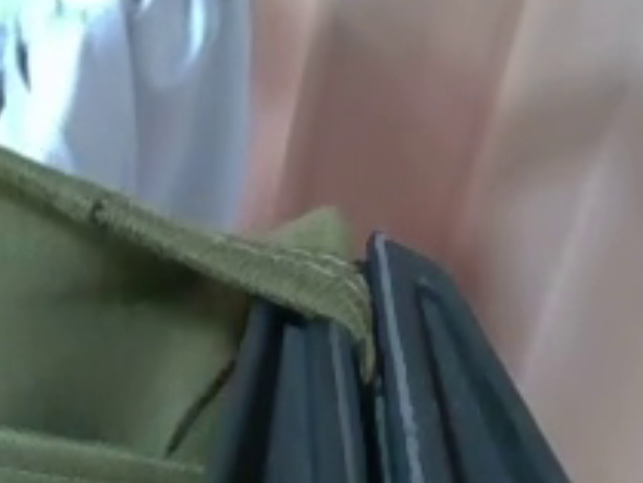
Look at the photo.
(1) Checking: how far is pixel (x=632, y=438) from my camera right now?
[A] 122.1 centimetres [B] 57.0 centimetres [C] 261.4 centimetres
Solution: B
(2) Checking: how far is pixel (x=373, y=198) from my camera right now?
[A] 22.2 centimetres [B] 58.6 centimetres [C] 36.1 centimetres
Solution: B
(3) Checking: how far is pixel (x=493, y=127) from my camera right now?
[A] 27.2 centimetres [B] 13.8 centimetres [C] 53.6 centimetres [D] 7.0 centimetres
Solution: C
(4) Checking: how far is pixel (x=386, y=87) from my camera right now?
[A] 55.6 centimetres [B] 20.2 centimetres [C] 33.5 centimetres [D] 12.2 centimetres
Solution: A
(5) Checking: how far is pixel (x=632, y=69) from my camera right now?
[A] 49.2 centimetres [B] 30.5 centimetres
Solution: A
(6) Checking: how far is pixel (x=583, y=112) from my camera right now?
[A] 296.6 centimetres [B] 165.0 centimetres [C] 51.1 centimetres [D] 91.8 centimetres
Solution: C
